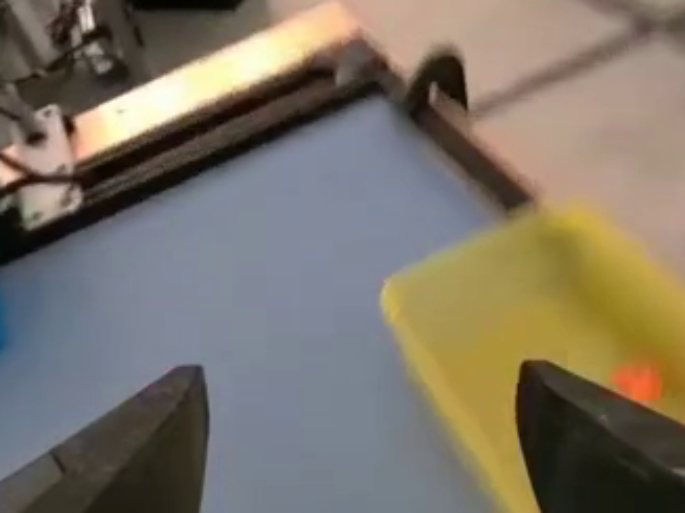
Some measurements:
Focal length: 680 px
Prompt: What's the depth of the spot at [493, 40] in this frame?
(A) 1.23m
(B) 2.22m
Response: (B) 2.22m

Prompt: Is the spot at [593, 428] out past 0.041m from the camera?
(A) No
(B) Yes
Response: (B) Yes

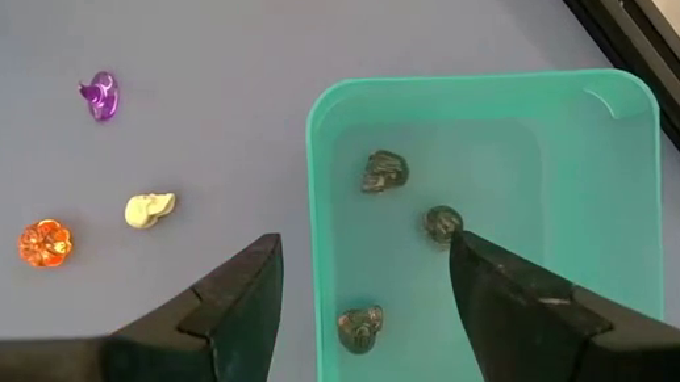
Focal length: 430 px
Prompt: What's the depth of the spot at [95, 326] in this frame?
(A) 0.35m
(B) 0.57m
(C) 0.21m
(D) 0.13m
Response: (C) 0.21m

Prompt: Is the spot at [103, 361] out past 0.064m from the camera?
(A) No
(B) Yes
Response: (A) No

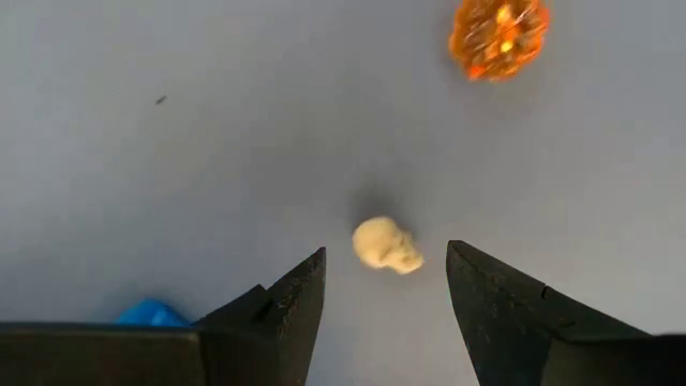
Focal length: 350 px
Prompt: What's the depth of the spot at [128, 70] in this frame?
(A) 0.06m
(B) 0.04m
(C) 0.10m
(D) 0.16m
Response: (C) 0.10m

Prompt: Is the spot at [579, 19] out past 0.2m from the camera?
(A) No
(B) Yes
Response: (A) No

